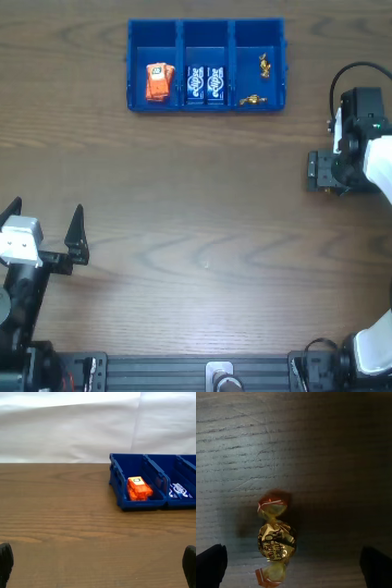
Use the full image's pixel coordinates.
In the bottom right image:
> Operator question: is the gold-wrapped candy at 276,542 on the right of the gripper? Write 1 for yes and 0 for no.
0
